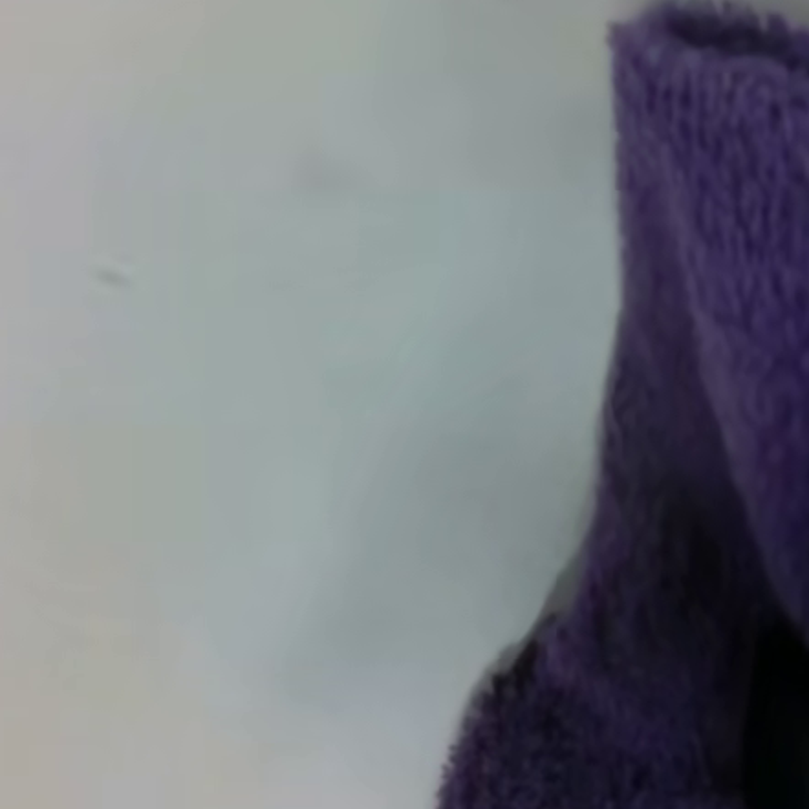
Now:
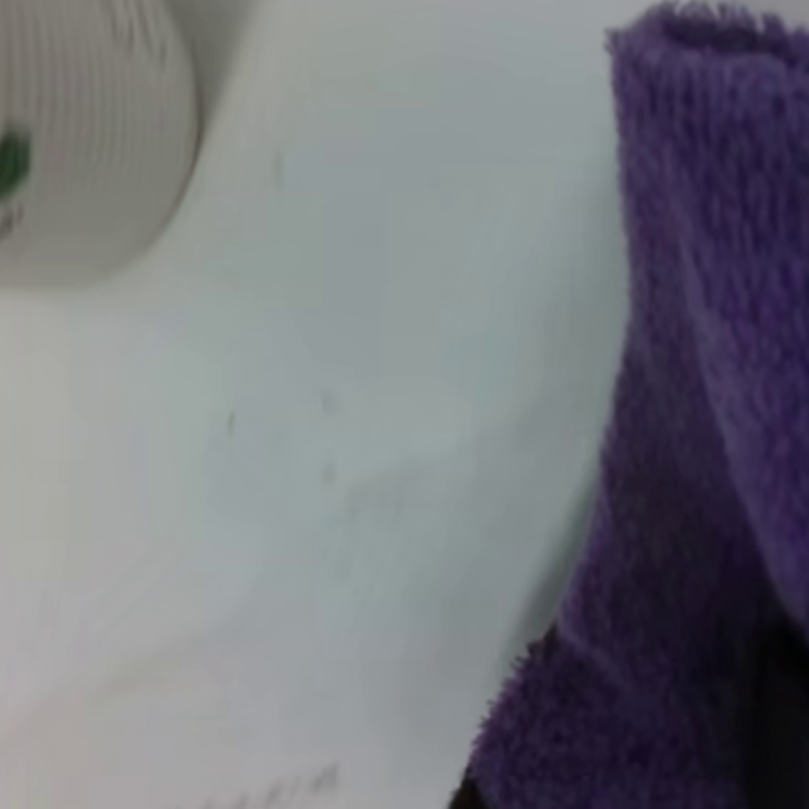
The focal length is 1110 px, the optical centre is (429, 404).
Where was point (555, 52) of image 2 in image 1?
out of view
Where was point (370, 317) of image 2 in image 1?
out of view
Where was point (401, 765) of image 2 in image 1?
out of view
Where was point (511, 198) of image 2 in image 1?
out of view
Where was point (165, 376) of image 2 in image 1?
out of view
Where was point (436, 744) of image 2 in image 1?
out of view
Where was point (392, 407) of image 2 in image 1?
out of view
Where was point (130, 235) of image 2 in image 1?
out of view
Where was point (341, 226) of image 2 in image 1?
out of view
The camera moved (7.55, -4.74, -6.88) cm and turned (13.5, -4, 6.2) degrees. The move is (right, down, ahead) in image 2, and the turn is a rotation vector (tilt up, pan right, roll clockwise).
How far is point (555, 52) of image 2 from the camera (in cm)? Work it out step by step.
Same point in image 1: out of view, so can't triangulate
Depth by eye: about 17.1 cm
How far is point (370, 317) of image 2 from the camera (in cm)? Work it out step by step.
Same point in image 1: out of view, so can't triangulate
Depth by eye: about 17.8 cm
